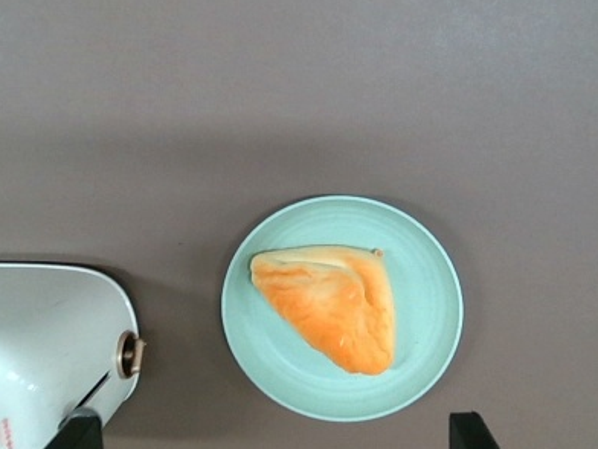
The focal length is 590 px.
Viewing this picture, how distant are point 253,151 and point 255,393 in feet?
0.726

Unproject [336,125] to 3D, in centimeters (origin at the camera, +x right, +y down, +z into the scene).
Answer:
(3.1, -8.0, 47.6)

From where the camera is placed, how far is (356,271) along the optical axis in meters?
0.472

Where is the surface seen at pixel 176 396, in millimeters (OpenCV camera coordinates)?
(-114, 159, 553)

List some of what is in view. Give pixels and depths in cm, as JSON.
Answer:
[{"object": "toaster button", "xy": [127, 356], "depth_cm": 49.6}, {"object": "pale green plate", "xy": [427, 281], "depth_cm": 49.0}]

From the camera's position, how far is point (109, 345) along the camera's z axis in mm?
472

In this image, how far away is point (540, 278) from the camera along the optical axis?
0.487 m

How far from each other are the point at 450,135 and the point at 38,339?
339mm

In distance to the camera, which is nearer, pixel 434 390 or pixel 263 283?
pixel 263 283

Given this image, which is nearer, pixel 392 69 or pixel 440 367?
pixel 392 69

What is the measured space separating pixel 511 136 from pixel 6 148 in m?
0.426

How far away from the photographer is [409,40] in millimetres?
454

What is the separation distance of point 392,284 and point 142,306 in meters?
0.224

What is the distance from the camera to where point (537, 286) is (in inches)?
19.26

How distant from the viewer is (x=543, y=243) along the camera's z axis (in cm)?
48.0

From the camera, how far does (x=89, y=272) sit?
510 millimetres

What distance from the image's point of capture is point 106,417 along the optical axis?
47.6 cm
